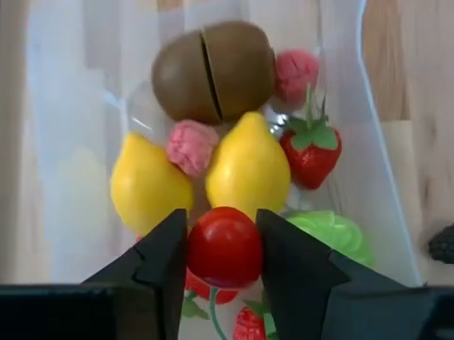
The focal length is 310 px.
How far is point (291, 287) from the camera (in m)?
0.07
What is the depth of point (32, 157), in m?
0.21
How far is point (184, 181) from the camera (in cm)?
15.6
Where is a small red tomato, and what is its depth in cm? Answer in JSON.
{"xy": [226, 245], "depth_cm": 8.8}
